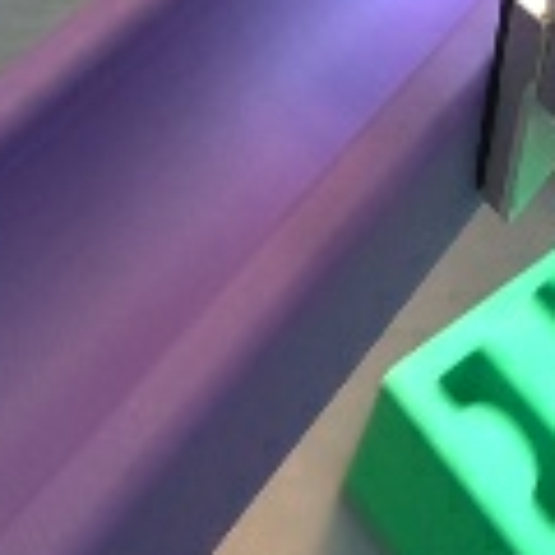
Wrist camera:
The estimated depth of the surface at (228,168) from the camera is 0.18 meters.
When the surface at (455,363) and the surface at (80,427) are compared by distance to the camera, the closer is the surface at (80,427).
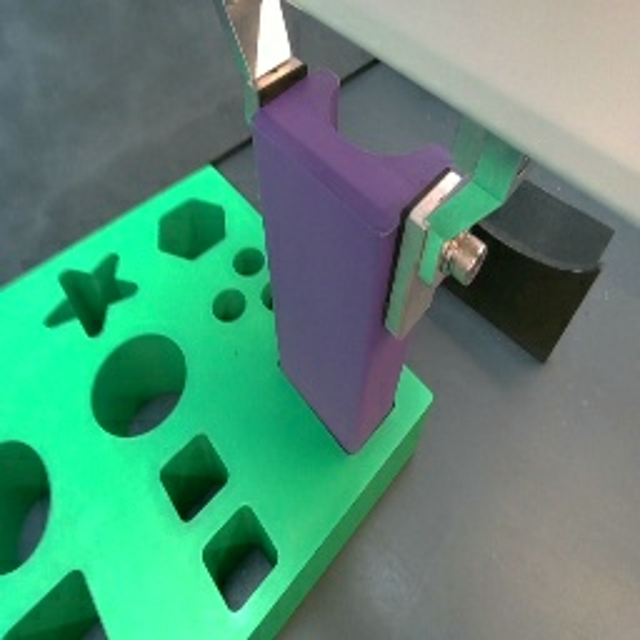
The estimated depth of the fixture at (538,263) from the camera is 0.27 meters.
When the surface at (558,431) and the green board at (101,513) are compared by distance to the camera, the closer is the green board at (101,513).
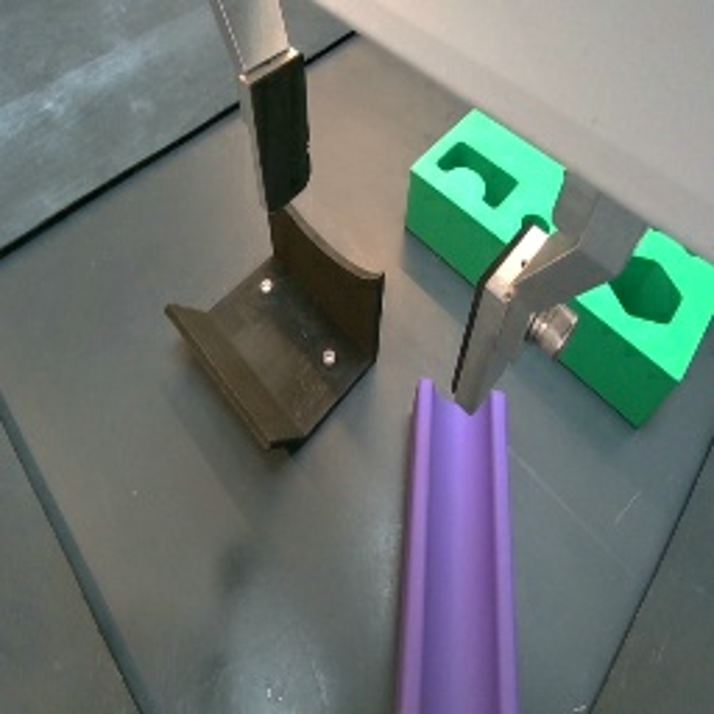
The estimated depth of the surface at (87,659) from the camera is 0.23 meters.
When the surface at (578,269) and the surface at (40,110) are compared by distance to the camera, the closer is the surface at (578,269).
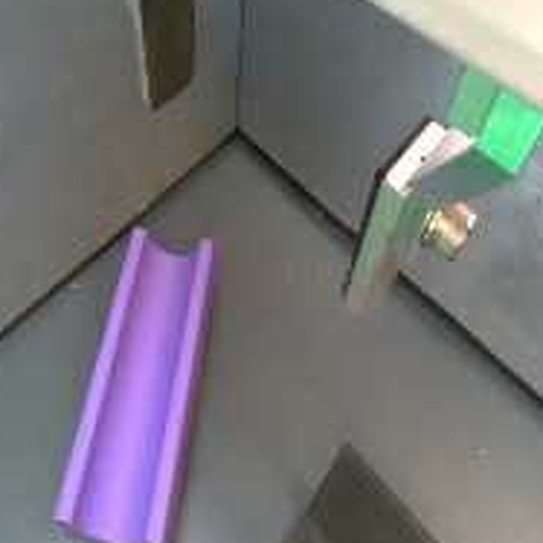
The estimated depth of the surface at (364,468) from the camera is 0.25 meters.
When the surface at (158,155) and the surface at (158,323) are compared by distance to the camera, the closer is the surface at (158,323).
